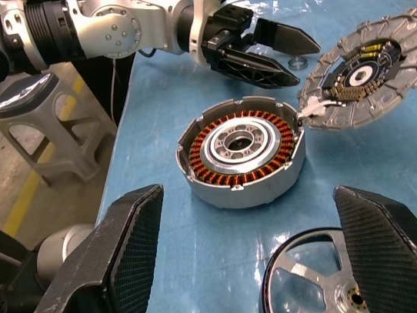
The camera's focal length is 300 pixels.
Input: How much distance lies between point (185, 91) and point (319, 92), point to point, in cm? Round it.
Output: 18 centimeters.
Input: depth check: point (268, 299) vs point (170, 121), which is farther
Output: Point (170, 121).
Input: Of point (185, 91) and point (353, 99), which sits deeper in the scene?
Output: Point (185, 91).
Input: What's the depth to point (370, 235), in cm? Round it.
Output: 8 centimeters.
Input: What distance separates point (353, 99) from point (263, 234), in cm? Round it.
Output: 11 centimeters.
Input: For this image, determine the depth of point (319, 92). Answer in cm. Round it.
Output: 22 centimeters.
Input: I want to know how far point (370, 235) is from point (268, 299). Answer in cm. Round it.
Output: 7 centimeters.
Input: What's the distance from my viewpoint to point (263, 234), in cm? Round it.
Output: 21 centimeters.
